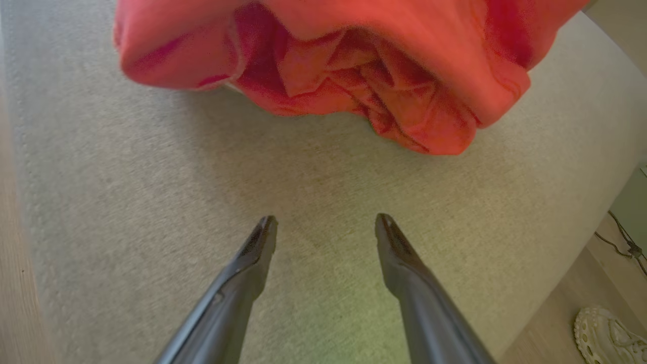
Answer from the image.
What's the range from the camera to the seat located at <126, 202>? No need to be exact. Reply in plain English.
Answer: The distance from the camera to the seat located at <126, 202> comes out to 13 cm.
Need the closer of the point at <178, 199> and the point at <226, 125> to the camera. Reply in plain English.
Answer: Looking at the point at <178, 199> and the point at <226, 125>, the camera sits closer to the point at <178, 199>.
Distance between the point at <178, 199> and the point at <226, 125> please
No need to be exact. Reply in plain English.
Answer: The distance of the point at <178, 199> from the point at <226, 125> is about 5 cm.
Please determine how far apart the seat located at <126, 202> and the point at <319, 173> are. No need to be exact. Reply in plain English.
Answer: The distance separating the seat located at <126, 202> and the point at <319, 173> is roughly 10 cm.
Now find how far the point at <307, 186> is from the point at <67, 244>. No need to be exact. Reply in plain English.
Answer: The Euclidean distance from the point at <67, 244> to the point at <307, 186> measures 12 cm.
Tell me if the point at <307, 186> is nearer to the camera than 9 cm. Return a boolean.
Answer: False
How far is the point at <307, 162> to the point at <83, 52>? No need to be exact. Reply in plain English.
Answer: The point at <83, 52> lies at a distance from the point at <307, 162> of about 16 cm.
